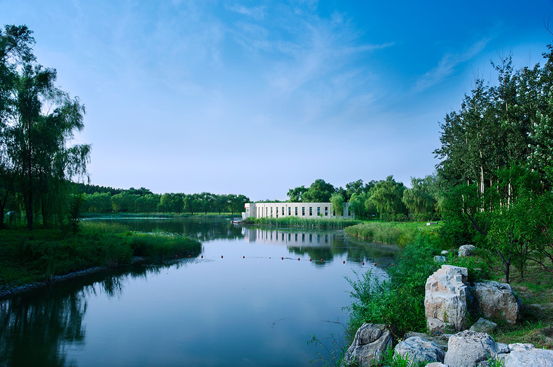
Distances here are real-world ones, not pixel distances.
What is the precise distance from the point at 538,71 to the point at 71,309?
24.5 m

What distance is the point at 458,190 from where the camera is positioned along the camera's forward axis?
1032 centimetres

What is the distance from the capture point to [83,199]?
60.7 ft

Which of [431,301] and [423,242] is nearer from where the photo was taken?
[431,301]

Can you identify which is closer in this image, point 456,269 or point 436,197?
point 456,269

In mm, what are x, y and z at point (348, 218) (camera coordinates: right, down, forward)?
(11975, 5867, 52844)

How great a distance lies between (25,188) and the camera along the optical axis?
17.2 metres

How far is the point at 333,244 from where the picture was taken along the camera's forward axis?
94.1ft

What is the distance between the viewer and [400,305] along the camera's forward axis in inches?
289

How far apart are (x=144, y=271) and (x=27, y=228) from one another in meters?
7.59

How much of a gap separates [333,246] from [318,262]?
791 centimetres

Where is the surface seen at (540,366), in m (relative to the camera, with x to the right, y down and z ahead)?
(3.10, 2.16, 3.73)

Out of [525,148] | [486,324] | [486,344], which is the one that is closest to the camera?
[486,344]

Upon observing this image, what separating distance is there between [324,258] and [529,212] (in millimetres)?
15255

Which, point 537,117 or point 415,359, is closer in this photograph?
point 415,359

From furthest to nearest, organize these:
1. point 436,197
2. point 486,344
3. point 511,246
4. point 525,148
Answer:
point 436,197 > point 525,148 > point 511,246 > point 486,344

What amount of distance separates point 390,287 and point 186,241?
55.3 feet

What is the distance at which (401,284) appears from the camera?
9.50 metres

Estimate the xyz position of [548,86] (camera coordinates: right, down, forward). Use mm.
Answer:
(12827, -4561, 14914)

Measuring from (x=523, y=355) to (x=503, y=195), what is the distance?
326 inches

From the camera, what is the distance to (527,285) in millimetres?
8742

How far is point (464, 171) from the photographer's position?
23328mm

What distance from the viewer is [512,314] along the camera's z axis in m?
6.34
